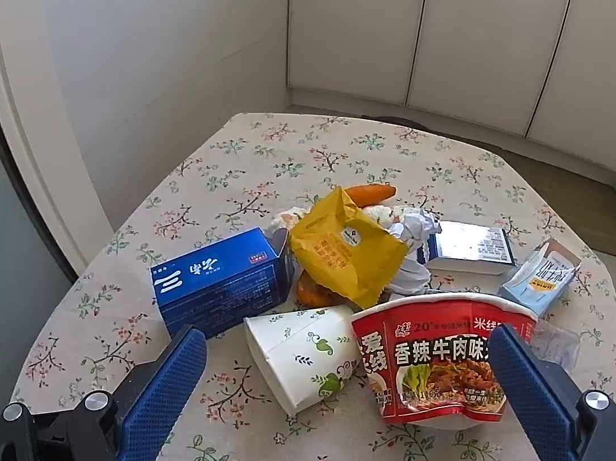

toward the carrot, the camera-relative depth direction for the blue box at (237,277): farther
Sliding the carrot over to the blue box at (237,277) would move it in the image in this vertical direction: down.
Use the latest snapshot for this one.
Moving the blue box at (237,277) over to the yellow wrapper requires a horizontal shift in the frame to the right.
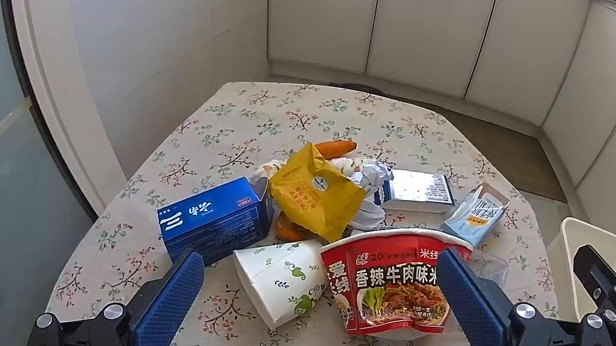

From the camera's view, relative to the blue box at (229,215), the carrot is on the right.
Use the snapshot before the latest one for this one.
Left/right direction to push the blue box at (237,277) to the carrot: right.
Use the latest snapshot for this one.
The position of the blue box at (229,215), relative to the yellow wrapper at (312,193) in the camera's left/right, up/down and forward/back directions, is 7.8 centimetres left, 2.0 centimetres down and 4.2 centimetres back.
